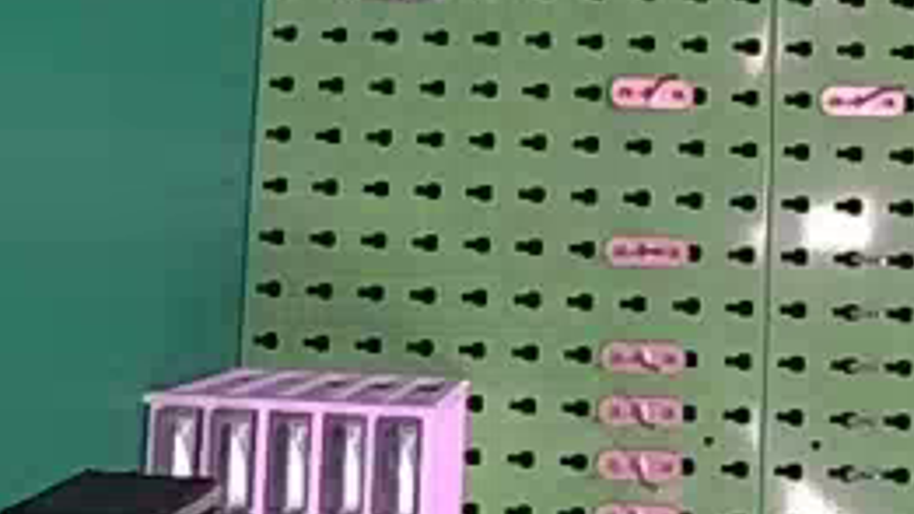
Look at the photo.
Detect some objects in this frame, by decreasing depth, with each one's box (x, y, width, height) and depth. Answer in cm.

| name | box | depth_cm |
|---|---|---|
| pink pegboard hook | [609, 77, 88, 35] | 72.0 |
| pink pegboard hook | [819, 84, 88, 35] | 71.6 |
| pink pegboard hook | [606, 234, 91, 35] | 71.4 |
| pink pegboard hook | [602, 343, 84, 35] | 70.8 |
| pink pegboard hook | [599, 395, 84, 35] | 70.6 |
| pink pegboard hook | [595, 451, 88, 39] | 70.1 |

